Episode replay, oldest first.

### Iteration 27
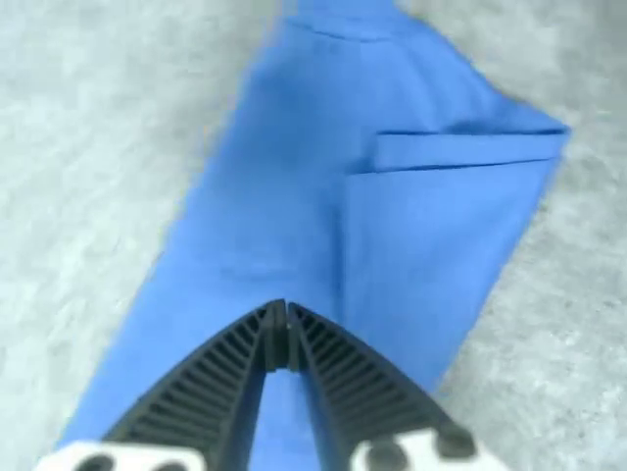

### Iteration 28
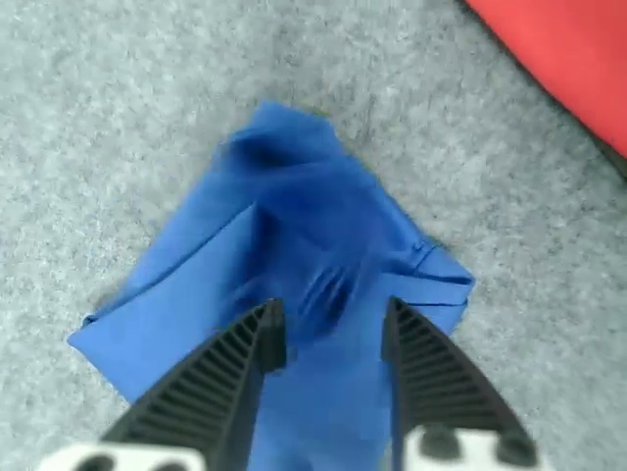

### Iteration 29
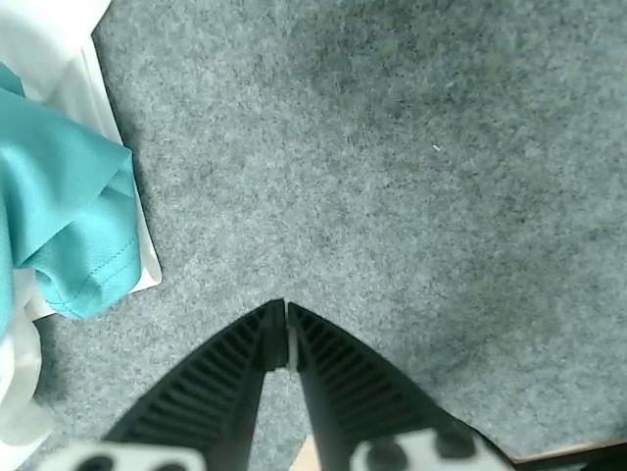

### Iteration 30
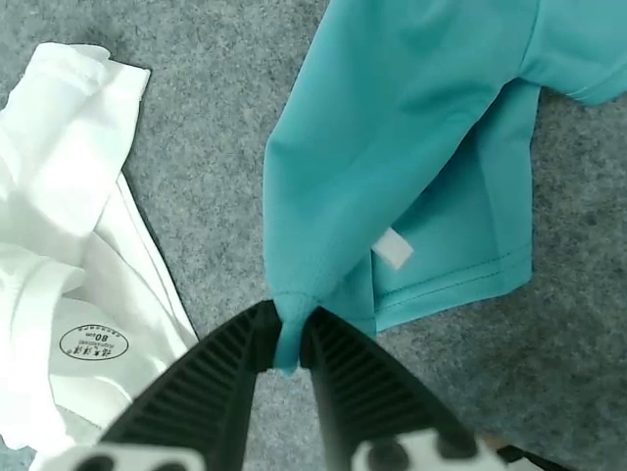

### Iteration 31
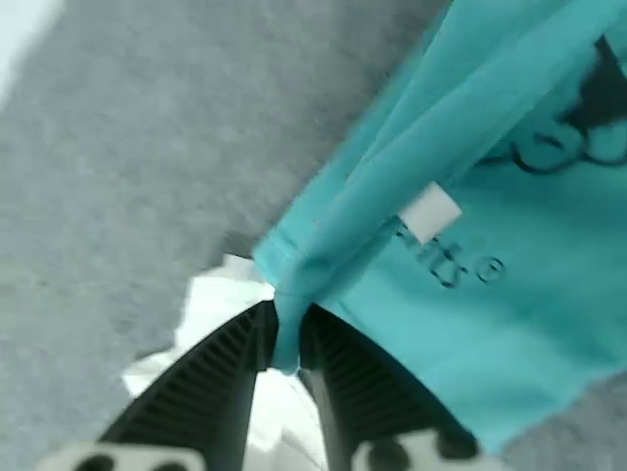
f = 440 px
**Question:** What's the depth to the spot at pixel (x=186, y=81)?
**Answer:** ~25.4 cm

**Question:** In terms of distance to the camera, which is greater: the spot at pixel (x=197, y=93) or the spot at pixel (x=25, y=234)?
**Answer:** the spot at pixel (x=25, y=234)

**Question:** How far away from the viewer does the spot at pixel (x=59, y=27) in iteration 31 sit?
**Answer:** ~29.0 cm

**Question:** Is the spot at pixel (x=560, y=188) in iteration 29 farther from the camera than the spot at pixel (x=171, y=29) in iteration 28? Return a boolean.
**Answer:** false

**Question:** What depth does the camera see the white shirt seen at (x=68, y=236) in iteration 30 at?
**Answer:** ~24.6 cm

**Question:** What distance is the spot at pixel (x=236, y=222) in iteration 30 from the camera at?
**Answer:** ~24.3 cm

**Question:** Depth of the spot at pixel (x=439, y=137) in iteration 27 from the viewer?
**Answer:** ~19.6 cm

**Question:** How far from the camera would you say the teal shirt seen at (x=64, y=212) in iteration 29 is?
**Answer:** ~17.1 cm

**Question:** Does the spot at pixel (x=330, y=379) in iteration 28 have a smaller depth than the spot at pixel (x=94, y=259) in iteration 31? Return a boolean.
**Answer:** true

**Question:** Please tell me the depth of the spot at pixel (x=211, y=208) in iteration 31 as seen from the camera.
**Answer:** ~25.1 cm

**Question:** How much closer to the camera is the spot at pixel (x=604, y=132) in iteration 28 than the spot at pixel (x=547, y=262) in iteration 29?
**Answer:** 3.8 cm

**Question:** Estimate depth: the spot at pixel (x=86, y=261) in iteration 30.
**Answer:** ~25.0 cm

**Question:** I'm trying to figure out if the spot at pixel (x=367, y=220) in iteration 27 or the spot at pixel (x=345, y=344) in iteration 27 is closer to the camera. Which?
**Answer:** the spot at pixel (x=345, y=344) in iteration 27

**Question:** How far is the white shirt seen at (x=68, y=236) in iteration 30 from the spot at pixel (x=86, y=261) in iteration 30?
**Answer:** ~1.7 cm

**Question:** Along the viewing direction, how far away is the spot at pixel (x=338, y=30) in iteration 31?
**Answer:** ~21.9 cm

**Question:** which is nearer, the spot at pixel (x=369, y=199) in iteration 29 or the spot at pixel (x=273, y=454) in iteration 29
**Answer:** the spot at pixel (x=369, y=199) in iteration 29

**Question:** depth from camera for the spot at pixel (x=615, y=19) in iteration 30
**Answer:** ~17.8 cm

